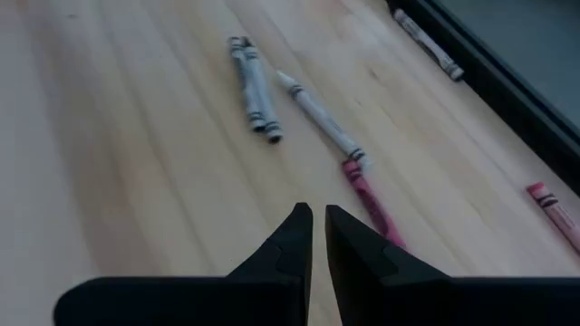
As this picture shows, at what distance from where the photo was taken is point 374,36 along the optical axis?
0.239 metres

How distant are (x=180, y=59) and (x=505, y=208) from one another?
9.26 inches

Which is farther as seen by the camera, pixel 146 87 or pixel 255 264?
pixel 146 87

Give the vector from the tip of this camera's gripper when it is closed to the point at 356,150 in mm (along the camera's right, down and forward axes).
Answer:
(28, -28, 73)

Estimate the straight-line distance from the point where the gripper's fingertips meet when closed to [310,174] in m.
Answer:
0.071

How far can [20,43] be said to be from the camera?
200 mm

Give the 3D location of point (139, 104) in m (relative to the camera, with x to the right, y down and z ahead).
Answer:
(-0.099, -0.039, 0.188)

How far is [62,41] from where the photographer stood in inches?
8.06

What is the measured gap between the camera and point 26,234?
0.147 m

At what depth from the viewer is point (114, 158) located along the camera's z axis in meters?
0.170

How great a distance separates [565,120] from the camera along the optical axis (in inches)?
7.63

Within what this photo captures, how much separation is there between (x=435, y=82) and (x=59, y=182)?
0.833ft

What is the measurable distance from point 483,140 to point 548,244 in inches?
2.88

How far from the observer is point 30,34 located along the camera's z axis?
8.04 inches

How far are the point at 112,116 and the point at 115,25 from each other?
82 mm

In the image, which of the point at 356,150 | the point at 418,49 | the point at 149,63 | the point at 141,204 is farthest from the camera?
the point at 418,49

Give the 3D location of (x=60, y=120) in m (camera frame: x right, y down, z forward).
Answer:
(-0.141, -0.027, 0.177)

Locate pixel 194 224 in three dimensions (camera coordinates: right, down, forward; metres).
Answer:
(-0.053, 0.031, 0.158)

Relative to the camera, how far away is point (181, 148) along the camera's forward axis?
6.99 inches

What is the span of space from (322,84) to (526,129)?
0.476 feet

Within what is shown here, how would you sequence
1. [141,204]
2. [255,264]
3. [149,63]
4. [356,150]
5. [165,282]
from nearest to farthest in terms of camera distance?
[165,282], [255,264], [141,204], [356,150], [149,63]

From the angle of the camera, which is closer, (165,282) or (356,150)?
(165,282)

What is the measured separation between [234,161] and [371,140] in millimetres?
89

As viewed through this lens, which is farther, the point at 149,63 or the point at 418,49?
the point at 418,49

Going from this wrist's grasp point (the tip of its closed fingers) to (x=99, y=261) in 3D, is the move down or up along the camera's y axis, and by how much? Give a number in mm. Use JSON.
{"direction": "down", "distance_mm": 29}

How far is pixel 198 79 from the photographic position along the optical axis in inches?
7.95

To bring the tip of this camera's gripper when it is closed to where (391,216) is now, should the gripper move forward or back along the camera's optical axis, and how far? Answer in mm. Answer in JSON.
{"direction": "forward", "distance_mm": 62}
